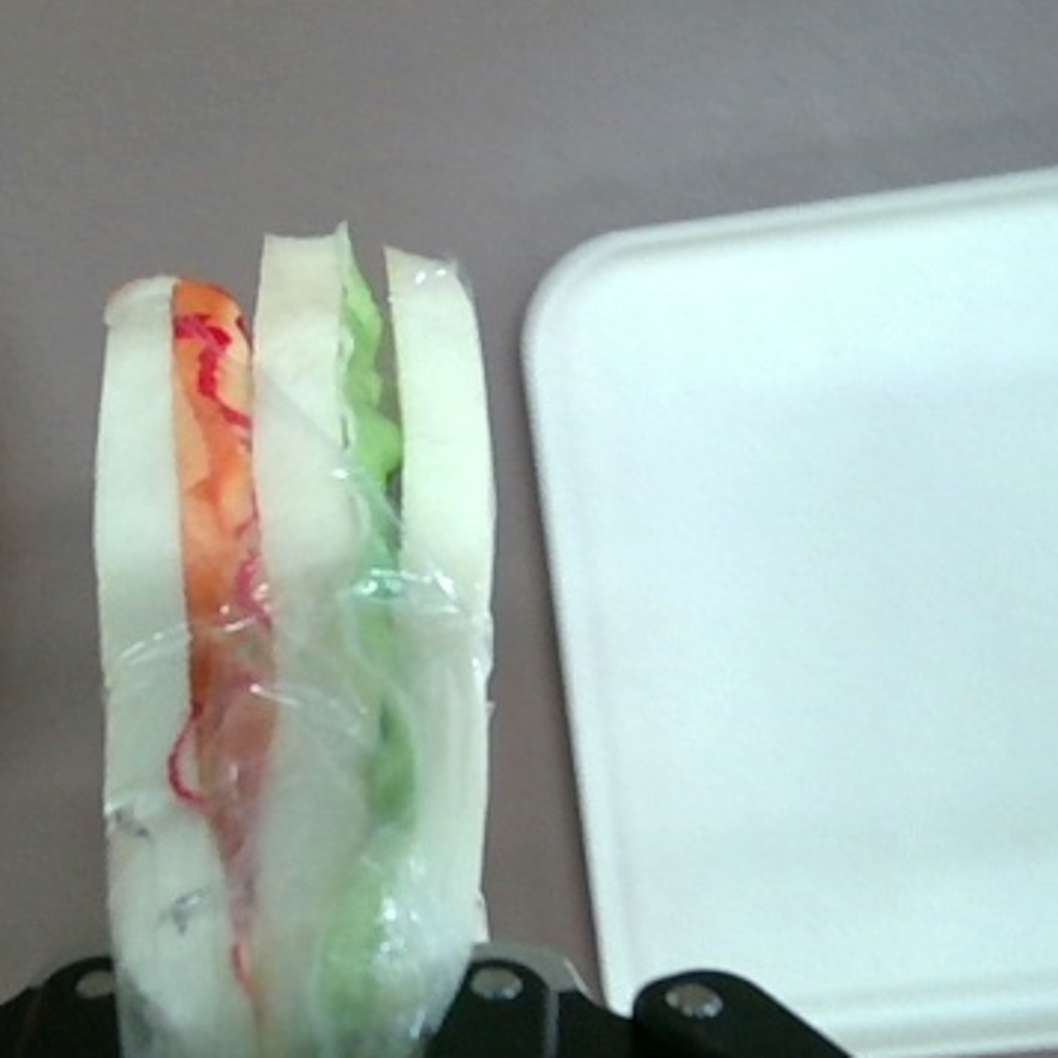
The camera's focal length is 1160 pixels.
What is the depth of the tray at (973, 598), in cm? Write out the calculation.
Physical size ≈ 26.9 cm
Edge pixels: (935, 187), (1007, 1049)
Size in pixels = √((1007 − 935)² + (1049 − 187)²) = 865 px
Distance = focal length × physical size / size in pixels = 1160 × 26.9 / 865 = 36.1 cm
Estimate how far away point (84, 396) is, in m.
0.362
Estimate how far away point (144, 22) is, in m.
0.347
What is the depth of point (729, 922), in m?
0.366
